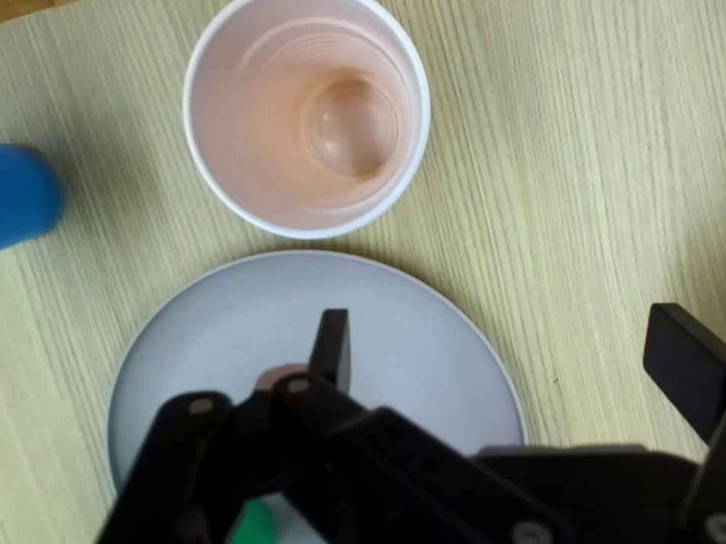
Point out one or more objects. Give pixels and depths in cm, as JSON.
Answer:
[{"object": "grey plate", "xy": [397, 324], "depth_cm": 33.1}]

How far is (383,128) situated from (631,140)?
0.453ft

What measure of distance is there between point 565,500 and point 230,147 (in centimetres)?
18.9

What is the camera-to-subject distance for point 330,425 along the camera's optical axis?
9.9 centimetres

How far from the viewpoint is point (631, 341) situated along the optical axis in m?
0.320

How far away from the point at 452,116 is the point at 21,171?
243 mm

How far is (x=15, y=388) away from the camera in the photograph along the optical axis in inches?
14.96

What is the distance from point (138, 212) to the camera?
0.346 m

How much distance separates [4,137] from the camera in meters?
0.349

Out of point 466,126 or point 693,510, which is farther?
point 466,126

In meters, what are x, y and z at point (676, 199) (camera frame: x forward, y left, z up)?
(0.303, -0.177, 0.041)

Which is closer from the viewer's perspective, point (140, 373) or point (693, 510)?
point (693, 510)

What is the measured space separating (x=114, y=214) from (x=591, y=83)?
0.290 m

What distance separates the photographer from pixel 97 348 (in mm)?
367

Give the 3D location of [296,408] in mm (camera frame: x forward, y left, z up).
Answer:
(110, 13, -27)

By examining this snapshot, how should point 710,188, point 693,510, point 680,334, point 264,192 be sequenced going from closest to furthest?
1. point 693,510
2. point 680,334
3. point 264,192
4. point 710,188

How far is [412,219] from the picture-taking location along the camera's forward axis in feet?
1.064

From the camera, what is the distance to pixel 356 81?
1.018 feet
